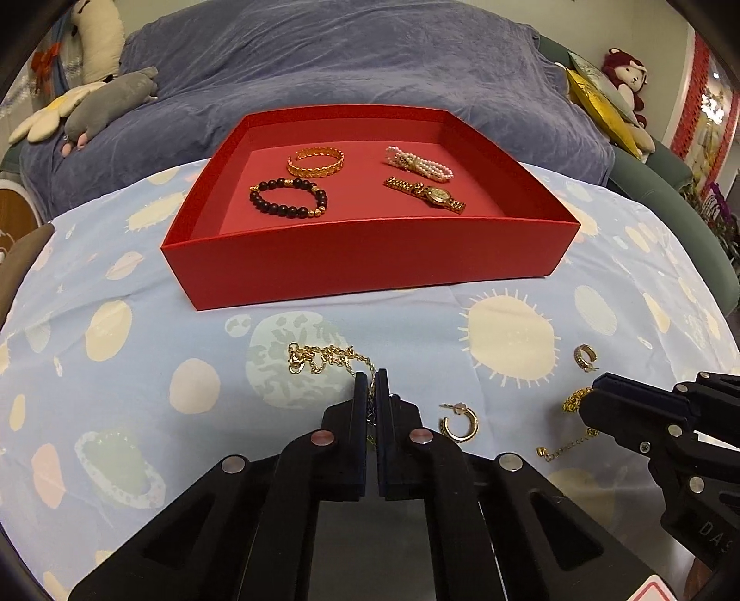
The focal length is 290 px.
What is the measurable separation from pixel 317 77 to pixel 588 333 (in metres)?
0.873

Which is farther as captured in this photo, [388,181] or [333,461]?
[388,181]

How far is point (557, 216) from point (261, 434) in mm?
219

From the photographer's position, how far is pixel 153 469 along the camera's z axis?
0.291 feet

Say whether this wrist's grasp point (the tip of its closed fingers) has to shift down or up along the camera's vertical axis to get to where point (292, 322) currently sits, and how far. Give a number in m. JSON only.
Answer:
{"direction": "up", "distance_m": 0.029}

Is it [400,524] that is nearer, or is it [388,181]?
[400,524]

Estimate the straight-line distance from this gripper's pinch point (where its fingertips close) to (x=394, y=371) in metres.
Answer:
0.013

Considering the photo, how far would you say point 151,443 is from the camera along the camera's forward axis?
9.6 cm

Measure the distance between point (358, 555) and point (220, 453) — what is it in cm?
7.2

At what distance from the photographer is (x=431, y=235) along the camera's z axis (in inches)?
5.24

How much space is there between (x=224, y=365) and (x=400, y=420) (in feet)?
0.297

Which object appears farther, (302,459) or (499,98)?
(499,98)

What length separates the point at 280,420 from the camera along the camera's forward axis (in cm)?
11.5

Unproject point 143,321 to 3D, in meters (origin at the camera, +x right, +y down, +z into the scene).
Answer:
(-0.140, 0.006, 0.135)

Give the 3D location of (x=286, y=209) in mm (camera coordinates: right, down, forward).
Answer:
(-64, -75, 197)

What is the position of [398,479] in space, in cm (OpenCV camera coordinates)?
(0.7, 4.4, 6.6)

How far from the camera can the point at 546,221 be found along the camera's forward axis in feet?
0.448

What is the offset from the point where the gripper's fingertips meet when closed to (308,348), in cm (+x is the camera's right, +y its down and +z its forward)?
(-3.0, -1.7, 0.6)

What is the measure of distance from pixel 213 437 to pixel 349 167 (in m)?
0.253

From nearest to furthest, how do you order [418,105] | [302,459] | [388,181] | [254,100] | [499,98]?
[302,459] → [388,181] → [254,100] → [418,105] → [499,98]

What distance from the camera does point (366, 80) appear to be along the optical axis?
602mm

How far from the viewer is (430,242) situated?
0.450 feet

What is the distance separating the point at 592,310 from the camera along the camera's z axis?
0.171 metres

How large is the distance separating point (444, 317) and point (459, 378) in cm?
3.5

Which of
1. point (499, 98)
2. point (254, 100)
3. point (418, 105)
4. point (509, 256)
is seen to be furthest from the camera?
point (499, 98)

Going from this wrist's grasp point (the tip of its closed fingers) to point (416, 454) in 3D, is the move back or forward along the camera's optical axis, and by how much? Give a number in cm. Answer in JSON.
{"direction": "back", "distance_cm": 5.7}

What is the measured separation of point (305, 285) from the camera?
145mm
